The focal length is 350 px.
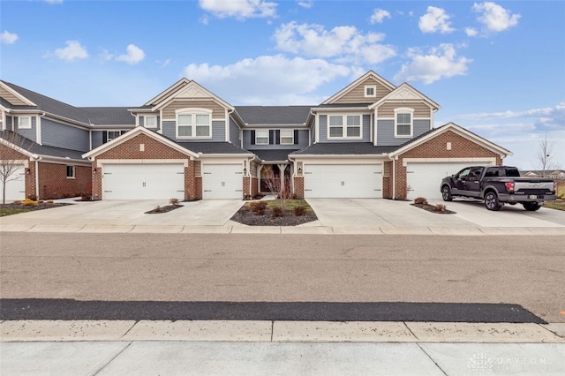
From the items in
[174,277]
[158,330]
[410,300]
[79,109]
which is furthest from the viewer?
[79,109]

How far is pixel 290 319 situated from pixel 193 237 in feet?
21.0

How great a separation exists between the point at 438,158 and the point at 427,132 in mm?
1996

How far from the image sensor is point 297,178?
22.0 metres

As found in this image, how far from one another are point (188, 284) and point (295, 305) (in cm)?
202

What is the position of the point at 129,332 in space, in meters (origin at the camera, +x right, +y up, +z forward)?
(-1.85, -1.74, 4.18)

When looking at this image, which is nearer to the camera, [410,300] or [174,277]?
[410,300]

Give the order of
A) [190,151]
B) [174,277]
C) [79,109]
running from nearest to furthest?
[174,277] → [190,151] → [79,109]

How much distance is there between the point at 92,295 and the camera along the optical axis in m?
5.43

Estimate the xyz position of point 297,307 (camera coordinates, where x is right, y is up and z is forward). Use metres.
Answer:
(0.21, -1.71, 4.94)

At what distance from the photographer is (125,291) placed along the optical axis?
220 inches

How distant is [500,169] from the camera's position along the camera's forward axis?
16.4 meters

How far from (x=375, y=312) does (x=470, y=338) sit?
1181mm

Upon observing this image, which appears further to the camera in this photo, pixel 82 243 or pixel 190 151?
pixel 190 151

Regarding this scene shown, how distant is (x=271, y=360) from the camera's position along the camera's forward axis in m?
3.55

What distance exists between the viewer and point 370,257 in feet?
26.0

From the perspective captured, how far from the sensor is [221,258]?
7.85 metres

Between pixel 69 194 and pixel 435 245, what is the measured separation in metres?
24.3

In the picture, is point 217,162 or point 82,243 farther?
point 217,162

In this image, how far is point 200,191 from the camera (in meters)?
21.5

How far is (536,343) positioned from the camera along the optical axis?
3922 mm

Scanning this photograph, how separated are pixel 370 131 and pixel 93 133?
23.1 metres

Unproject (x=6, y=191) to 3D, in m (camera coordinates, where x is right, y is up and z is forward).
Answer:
(-17.49, -0.20, 21.94)
